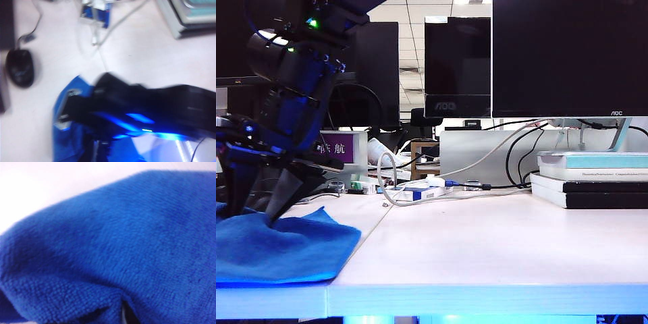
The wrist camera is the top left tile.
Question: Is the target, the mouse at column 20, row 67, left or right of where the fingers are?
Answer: left

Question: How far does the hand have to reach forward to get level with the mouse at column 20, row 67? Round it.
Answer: approx. 28cm

